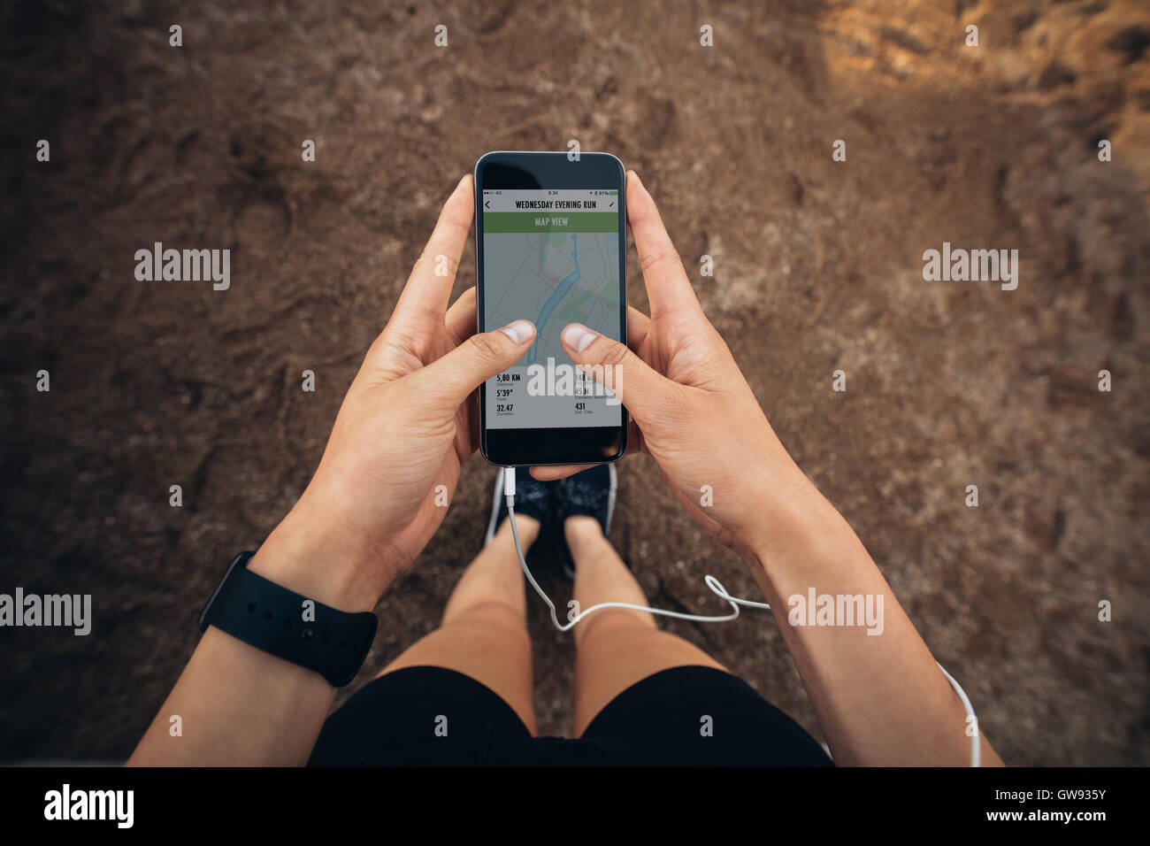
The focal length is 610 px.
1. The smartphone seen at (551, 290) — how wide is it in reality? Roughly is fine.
About 7 cm.
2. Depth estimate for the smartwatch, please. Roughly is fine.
About 23 cm.
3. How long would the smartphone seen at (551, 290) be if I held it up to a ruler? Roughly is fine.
About 14 cm.
